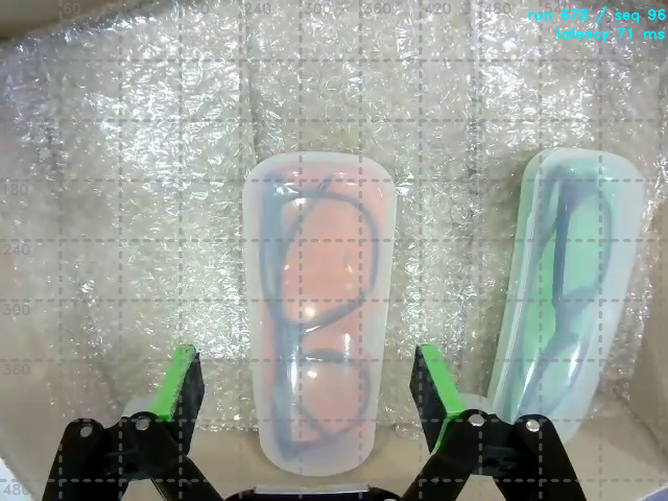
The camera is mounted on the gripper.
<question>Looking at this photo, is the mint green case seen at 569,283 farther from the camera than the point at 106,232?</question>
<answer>No</answer>
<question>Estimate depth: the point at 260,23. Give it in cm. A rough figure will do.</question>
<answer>14</answer>
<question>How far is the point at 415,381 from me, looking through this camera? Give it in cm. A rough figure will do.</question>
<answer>14</answer>
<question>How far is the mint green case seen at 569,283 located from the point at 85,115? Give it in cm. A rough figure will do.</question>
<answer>24</answer>
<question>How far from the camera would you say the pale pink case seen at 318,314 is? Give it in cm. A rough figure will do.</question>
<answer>18</answer>
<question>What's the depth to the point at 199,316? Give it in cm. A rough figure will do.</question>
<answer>19</answer>
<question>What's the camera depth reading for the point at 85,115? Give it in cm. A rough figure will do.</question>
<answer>15</answer>
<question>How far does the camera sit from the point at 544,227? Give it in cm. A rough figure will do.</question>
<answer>14</answer>
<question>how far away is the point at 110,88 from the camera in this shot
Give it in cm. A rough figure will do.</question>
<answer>15</answer>
